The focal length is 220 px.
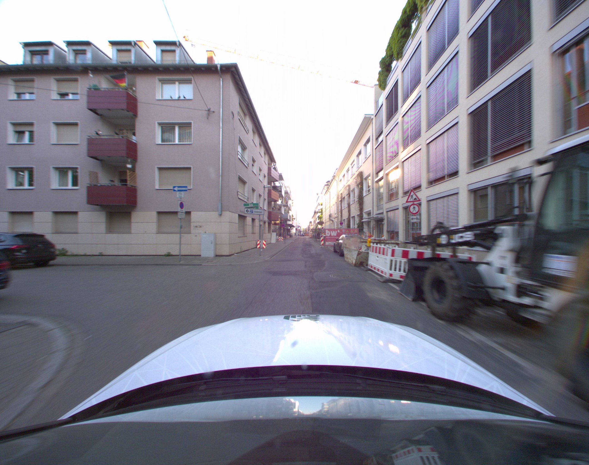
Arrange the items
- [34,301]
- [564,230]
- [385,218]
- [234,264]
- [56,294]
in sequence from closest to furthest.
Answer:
[564,230], [34,301], [56,294], [234,264], [385,218]

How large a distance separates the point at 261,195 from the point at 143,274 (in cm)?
1667

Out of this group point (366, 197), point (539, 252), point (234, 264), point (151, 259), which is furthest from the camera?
point (366, 197)

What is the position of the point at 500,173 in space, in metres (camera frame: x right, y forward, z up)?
(2.72, 2.98, 0.77)

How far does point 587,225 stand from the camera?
7.11 feet

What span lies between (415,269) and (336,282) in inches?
87.7

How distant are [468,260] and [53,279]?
11.8 meters

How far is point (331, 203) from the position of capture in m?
55.6

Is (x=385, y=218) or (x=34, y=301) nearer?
(x=34, y=301)

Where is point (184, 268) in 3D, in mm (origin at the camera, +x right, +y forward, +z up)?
(-5062, 9737, -1636)

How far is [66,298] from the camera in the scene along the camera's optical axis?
17.6 ft

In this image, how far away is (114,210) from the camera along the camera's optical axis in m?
13.7

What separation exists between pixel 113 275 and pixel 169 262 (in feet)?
12.0

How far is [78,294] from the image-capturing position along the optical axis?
5734 millimetres

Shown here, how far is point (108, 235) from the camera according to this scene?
13.7 m

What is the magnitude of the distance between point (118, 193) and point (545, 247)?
17028 millimetres

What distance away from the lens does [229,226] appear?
13627 mm

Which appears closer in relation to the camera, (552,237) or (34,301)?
(552,237)

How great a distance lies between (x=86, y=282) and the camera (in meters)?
7.03

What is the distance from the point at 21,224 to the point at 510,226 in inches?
917

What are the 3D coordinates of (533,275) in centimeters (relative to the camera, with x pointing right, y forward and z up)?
(283, 266, -53)

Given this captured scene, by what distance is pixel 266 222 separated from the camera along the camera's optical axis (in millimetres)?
26949

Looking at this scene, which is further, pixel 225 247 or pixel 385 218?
pixel 385 218
